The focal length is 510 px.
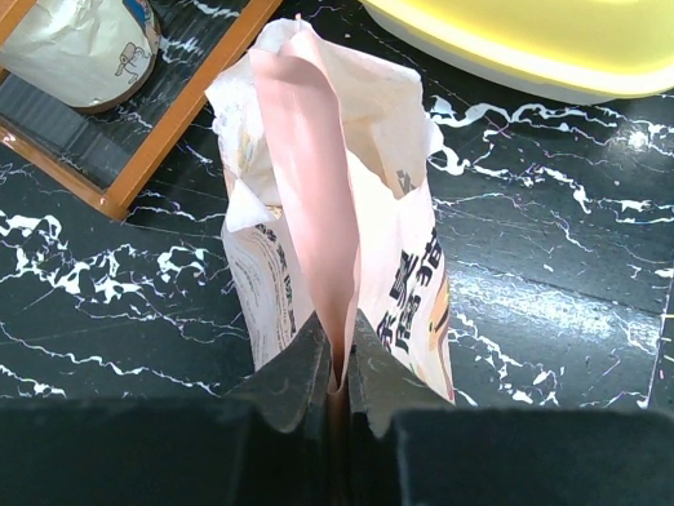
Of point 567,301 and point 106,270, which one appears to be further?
point 106,270

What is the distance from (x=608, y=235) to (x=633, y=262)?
1.07 inches

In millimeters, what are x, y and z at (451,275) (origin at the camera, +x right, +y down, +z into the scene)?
(89, 18, 391)

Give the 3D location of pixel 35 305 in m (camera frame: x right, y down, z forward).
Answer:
(-0.254, 0.044, 0.424)

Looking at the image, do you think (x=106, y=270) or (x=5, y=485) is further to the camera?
(x=106, y=270)

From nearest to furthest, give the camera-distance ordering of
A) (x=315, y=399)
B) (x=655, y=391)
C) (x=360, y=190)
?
(x=315, y=399), (x=360, y=190), (x=655, y=391)

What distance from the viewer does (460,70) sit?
0.415 metres

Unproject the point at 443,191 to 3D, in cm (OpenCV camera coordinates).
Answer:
(8.5, -4.9, 40.2)

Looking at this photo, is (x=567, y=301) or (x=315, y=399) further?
(x=567, y=301)

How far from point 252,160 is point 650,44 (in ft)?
0.848

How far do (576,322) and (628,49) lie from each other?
19.2 cm

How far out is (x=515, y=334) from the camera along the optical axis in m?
0.379

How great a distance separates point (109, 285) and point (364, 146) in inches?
12.24

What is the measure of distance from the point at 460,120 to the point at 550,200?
0.096 meters

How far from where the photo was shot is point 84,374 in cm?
41.0

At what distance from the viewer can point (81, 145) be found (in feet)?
1.418

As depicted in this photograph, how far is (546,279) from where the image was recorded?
383 mm

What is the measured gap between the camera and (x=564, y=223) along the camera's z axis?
388 millimetres

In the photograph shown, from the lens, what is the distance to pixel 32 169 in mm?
444

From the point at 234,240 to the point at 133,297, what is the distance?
26.2cm

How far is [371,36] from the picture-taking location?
1.403 ft

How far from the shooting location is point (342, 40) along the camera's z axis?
1.410 feet

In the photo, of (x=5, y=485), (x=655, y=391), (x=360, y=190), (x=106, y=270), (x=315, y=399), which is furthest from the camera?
(x=106, y=270)
